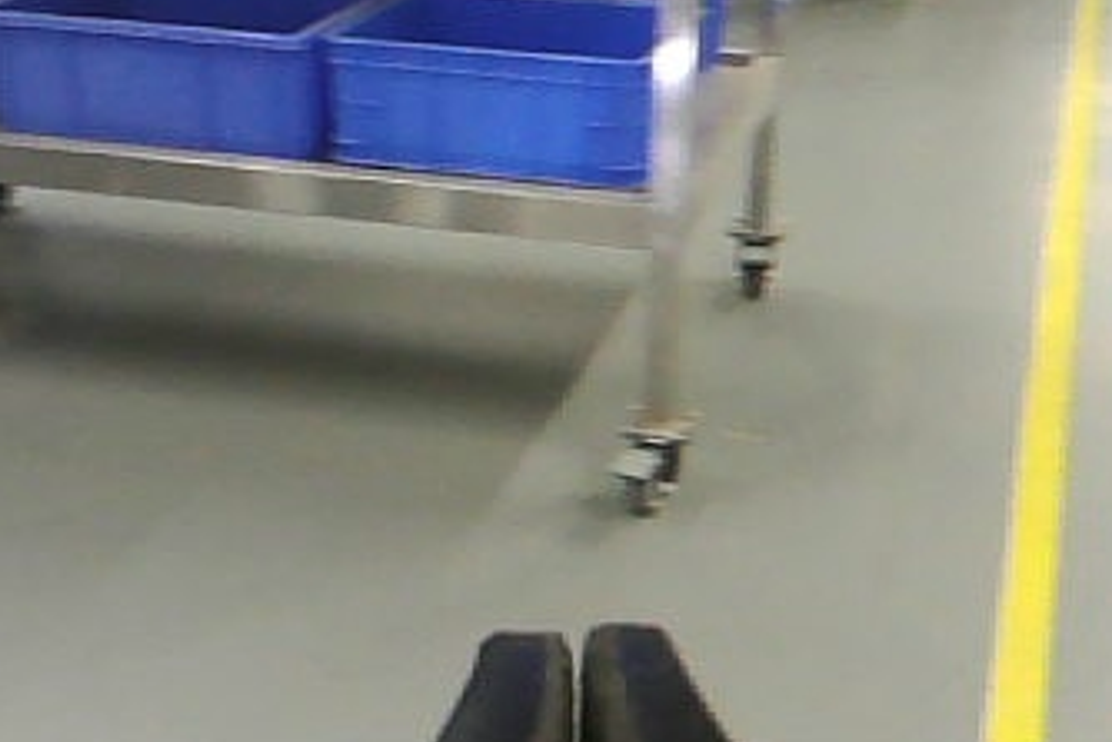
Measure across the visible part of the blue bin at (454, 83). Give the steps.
True size: about 40.1 cm
Edge pixels: (335, 76), (651, 97)
Size in pixels = sqrt((651 - 335)^2 + (97 - 76)^2) = 317 px
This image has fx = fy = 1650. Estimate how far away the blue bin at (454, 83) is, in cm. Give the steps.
Distance = focal length * true size / size in pixels = 1650 * 40.1 / 317 = 208.7 cm
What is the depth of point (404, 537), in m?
1.99
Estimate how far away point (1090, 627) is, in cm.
182.7
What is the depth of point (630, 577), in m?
1.92
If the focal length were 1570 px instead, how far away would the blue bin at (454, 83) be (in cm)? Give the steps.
Distance = focal length * true size / size in pixels = 1570 * 40.1 / 317 = 198.6 cm
